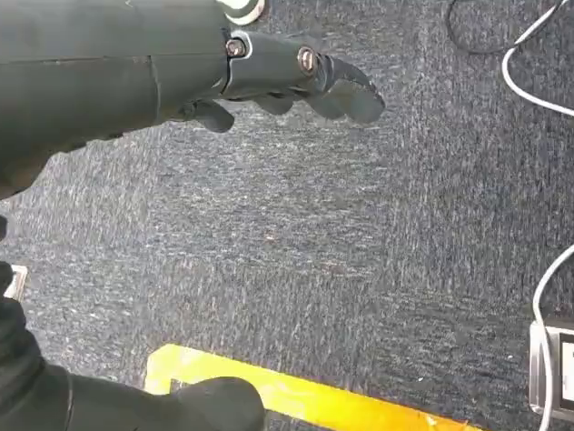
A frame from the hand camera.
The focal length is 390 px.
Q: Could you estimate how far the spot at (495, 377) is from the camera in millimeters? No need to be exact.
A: It's 456 mm away.
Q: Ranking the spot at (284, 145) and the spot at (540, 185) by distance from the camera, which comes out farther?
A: It's the spot at (284, 145).
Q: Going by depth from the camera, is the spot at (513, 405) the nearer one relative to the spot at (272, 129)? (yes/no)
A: Yes.
